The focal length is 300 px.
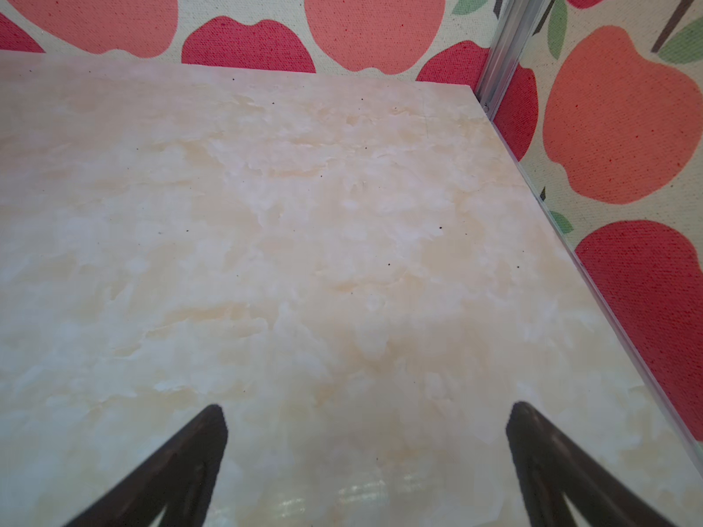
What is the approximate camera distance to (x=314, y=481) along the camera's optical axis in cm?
16.6

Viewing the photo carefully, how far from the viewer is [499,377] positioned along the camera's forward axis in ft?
0.67

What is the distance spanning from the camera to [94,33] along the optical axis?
376mm

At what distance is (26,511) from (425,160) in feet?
1.21

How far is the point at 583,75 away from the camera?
31.2 cm

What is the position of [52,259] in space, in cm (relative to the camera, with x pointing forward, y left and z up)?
(22.5, 21.5, 0.3)

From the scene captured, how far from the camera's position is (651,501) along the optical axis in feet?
0.56

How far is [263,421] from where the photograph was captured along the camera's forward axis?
17.9cm

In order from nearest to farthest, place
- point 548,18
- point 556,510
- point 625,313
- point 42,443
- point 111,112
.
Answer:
point 556,510 < point 42,443 < point 625,313 < point 111,112 < point 548,18

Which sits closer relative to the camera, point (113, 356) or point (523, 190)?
point (113, 356)

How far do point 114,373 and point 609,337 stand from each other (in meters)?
0.35

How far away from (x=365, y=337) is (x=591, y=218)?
29.2 centimetres

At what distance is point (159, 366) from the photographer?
0.19 meters

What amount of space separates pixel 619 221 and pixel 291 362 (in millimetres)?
337

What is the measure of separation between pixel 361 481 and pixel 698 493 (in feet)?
0.68

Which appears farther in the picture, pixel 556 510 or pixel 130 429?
pixel 130 429

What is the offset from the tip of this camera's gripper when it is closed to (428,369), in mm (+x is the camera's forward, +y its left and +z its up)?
(106, -49, -21)

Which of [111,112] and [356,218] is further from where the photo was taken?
[111,112]

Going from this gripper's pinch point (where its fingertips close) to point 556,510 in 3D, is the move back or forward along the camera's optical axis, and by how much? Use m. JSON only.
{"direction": "back", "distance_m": 0.019}

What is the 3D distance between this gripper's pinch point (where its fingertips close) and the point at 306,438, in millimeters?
98

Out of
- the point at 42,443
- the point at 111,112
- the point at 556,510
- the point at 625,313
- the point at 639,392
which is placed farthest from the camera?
the point at 111,112

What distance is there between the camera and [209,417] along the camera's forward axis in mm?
90

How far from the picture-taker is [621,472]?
0.18 metres

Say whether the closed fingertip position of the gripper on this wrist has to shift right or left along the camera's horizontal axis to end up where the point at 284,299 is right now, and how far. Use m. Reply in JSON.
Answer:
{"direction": "left", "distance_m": 0.053}

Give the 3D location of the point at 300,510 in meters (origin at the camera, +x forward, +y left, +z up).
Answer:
(0.159, 0.026, -0.119)

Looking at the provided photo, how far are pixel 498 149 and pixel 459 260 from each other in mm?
184

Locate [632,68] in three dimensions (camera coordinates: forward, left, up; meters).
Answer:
(0.262, -0.270, 0.176)
